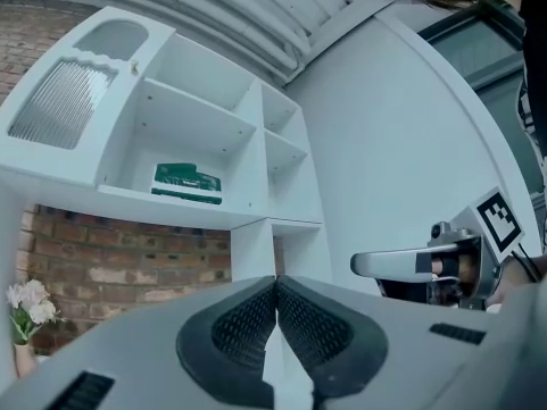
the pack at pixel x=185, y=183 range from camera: 36.0 cm.
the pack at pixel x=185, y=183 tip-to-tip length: 15.3 cm.
